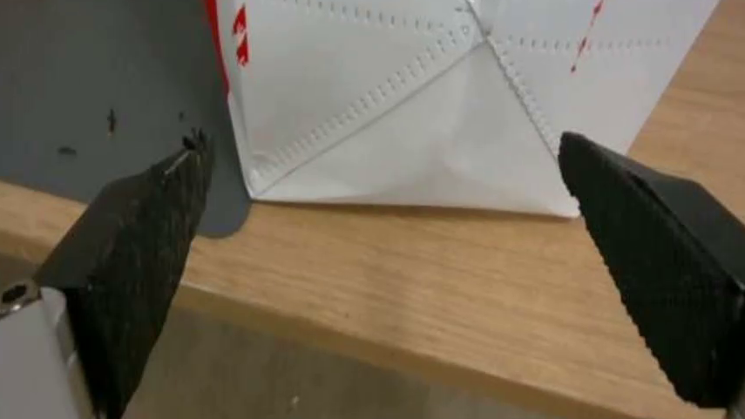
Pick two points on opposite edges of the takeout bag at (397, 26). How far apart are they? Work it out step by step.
Actual size ≈ 21.2 cm
Opposite edges: (220, 26), (702, 26)
Apparent size = 702 - 220 = 482 px
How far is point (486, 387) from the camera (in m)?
0.208
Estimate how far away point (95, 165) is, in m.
0.253
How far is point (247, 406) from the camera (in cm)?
89.3
